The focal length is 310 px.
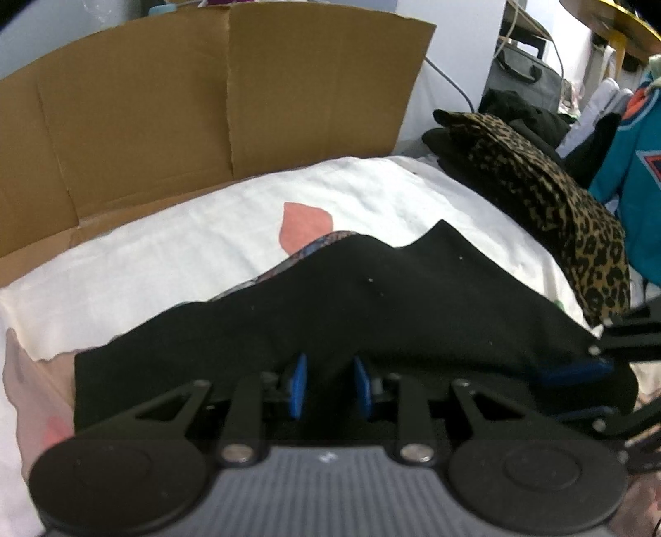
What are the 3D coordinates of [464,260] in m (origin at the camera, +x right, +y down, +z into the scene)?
(0.107, -0.026, 0.235)

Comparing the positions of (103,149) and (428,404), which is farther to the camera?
(103,149)

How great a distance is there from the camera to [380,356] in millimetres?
149

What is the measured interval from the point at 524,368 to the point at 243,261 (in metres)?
0.22

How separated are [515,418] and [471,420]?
1.6 centimetres

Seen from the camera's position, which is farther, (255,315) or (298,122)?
(298,122)

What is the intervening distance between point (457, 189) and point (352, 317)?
0.818 feet

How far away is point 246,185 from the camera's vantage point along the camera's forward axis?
298mm

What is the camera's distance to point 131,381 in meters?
0.13

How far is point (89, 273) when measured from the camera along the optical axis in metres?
0.21

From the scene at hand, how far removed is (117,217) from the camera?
269mm

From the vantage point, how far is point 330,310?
16.3 cm

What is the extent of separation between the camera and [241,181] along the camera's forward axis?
1.071 ft

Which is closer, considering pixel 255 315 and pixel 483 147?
pixel 255 315

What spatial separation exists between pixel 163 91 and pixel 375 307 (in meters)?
0.28

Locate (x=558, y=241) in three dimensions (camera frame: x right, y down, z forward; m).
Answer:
(0.241, -0.054, 0.263)

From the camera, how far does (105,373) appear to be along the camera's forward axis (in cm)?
12.9

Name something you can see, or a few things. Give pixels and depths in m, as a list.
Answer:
- black garment (372,314): 0.163 m
- white sheet (165,264): 0.224 m
- cardboard wall (206,103): 0.262 m
